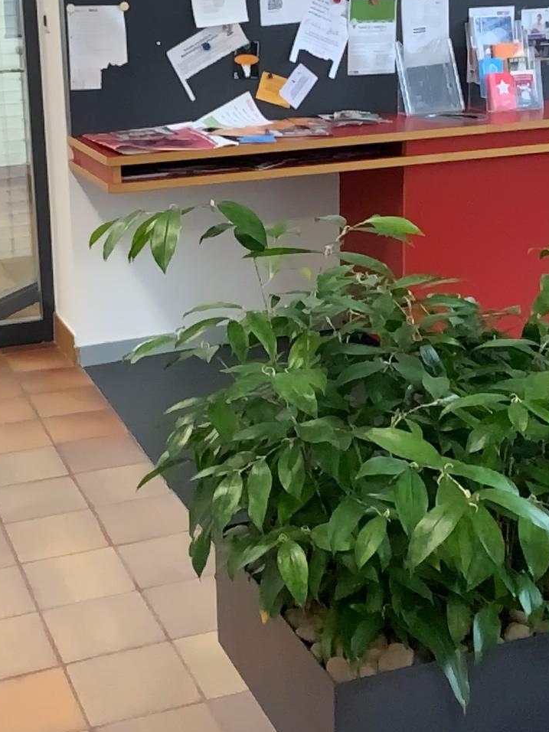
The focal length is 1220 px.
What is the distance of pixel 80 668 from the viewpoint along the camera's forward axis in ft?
9.04

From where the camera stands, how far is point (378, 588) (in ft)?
5.72

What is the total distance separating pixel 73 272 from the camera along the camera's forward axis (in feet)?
15.1

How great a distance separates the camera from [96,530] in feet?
11.0

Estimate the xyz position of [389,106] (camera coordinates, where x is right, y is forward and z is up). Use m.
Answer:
(0.45, 4.73, 1.02)

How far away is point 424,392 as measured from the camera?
1.94 m

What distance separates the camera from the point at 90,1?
14.0ft

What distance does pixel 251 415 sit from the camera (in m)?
1.90

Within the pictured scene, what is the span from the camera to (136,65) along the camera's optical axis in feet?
14.4

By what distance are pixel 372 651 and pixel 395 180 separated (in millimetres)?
2950

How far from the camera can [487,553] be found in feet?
5.16

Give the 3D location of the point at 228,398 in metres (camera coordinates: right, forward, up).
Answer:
(-0.07, 1.91, -0.05)

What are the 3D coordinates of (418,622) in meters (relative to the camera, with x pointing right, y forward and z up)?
(0.20, 1.78, -0.36)
